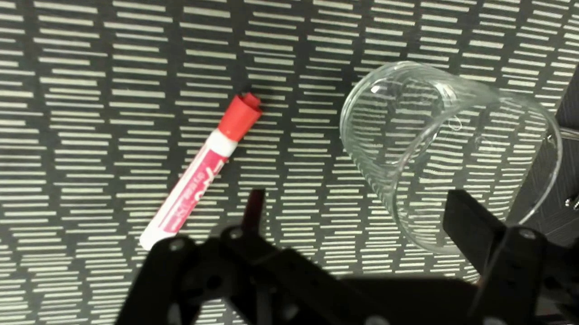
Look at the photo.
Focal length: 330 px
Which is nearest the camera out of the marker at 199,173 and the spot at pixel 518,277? The spot at pixel 518,277.
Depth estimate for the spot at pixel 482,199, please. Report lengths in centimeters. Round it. 27 centimeters.
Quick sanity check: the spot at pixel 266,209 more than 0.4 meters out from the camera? No.
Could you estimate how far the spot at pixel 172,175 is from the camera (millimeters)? 214 millimeters.
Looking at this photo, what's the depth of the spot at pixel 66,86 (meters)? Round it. 0.18 meters.
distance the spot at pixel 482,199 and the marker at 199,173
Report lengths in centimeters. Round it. 22 centimeters.
